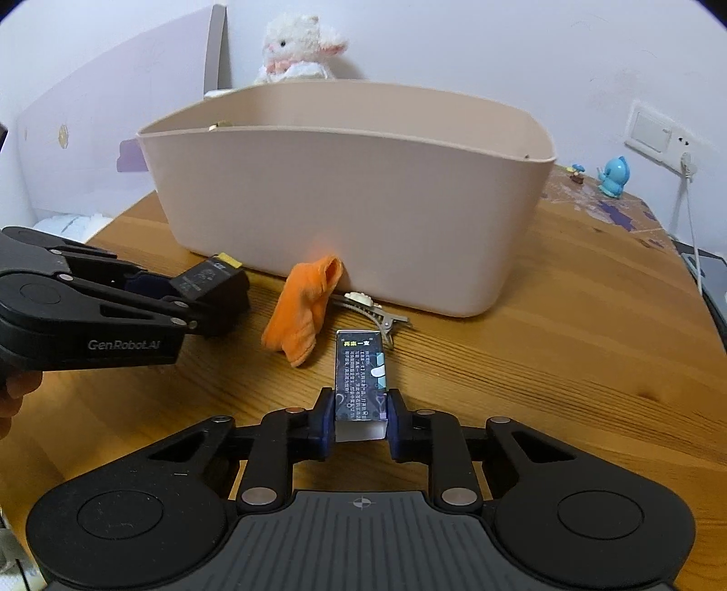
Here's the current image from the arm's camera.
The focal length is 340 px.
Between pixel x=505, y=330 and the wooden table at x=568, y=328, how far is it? It comes to 0.057 meters.
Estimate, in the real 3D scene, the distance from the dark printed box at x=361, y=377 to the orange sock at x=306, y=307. I'd say 0.066 meters.
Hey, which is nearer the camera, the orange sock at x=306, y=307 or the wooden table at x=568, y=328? Looks like the orange sock.
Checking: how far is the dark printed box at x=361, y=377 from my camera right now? Maybe 0.143 meters.
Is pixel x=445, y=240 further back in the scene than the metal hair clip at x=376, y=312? No
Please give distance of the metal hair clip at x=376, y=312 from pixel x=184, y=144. Approximately 0.165 meters.
